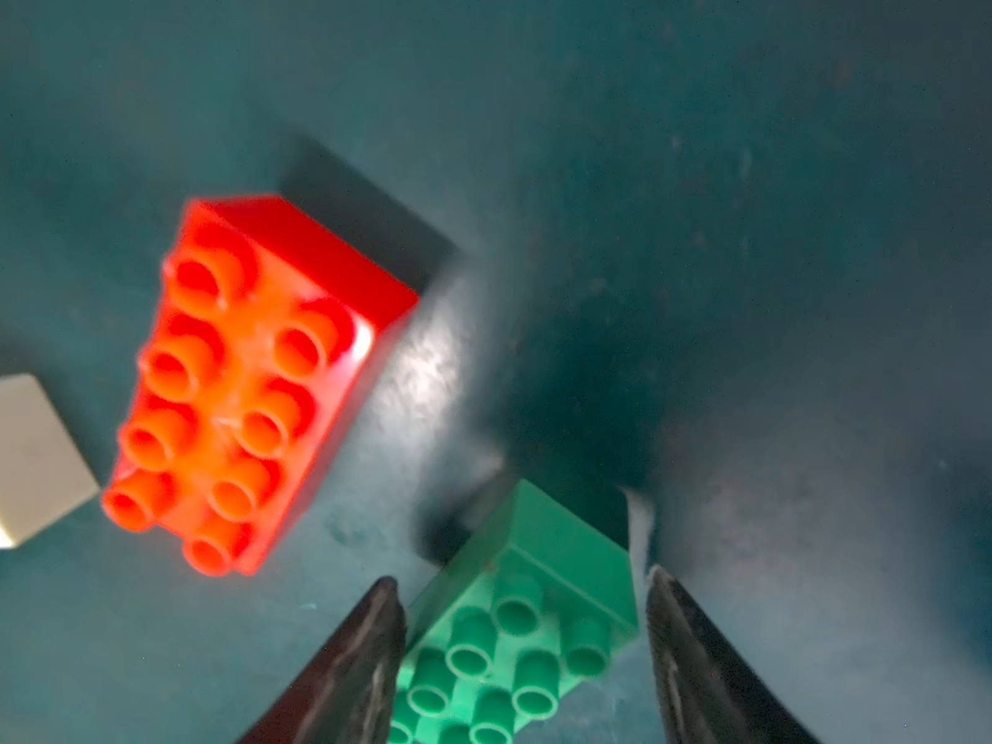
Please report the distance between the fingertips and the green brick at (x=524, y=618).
0.018 meters.
